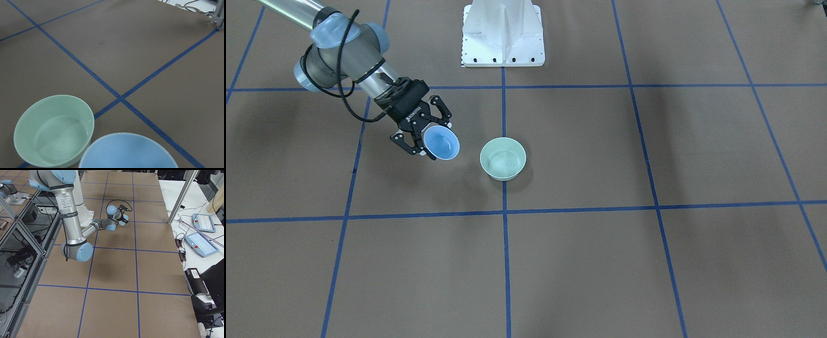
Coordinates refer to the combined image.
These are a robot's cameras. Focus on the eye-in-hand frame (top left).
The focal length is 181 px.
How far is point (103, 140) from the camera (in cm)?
16.8
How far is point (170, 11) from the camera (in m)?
0.585
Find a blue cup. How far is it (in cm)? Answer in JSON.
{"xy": [130, 160], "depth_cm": 18.0}
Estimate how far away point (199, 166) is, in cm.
26.4
